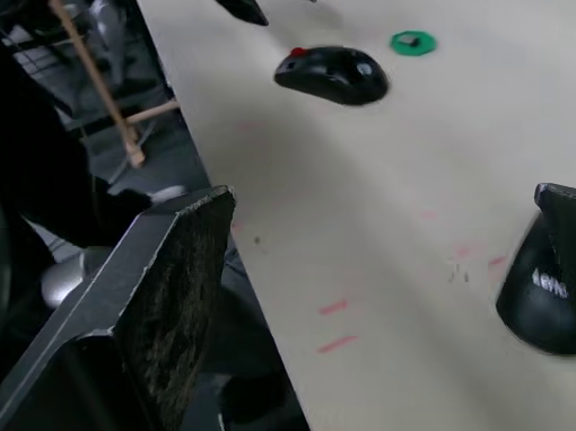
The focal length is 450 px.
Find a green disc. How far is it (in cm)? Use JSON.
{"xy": [409, 43], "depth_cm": 45.6}
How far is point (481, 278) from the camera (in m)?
0.256
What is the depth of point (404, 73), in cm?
42.6
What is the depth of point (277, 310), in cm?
25.2
